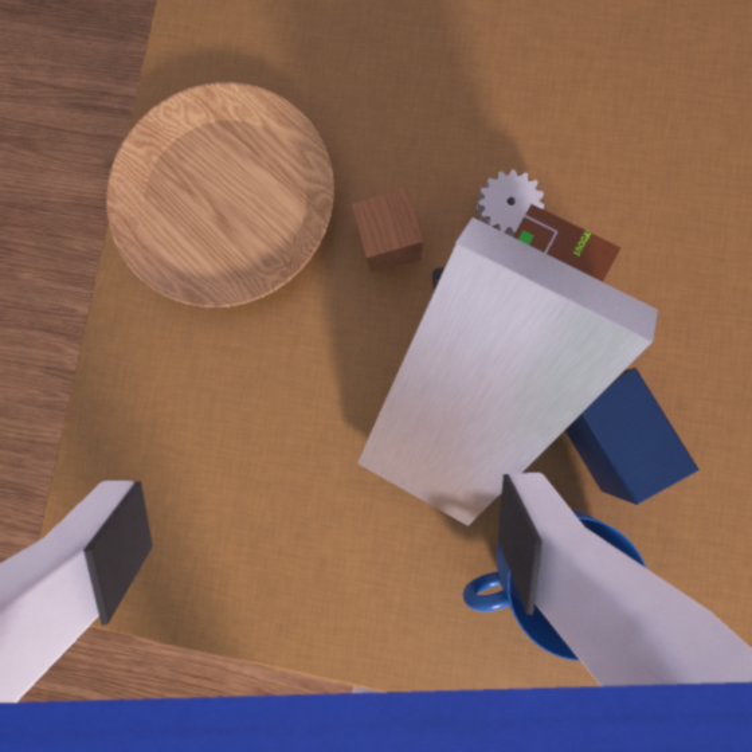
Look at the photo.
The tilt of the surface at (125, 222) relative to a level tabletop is 30°.
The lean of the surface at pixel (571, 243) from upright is 90°.
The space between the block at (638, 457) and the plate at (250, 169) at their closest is 8.6 in.
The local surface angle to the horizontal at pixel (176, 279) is 29°.
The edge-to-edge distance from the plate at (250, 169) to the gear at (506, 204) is 4.5 in.
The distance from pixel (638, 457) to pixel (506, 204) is 8.2 in.
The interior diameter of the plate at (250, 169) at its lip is 7.2 in.
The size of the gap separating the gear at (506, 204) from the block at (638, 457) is 4.9 in.
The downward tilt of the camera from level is 84°.
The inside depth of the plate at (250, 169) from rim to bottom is 0.5 in.
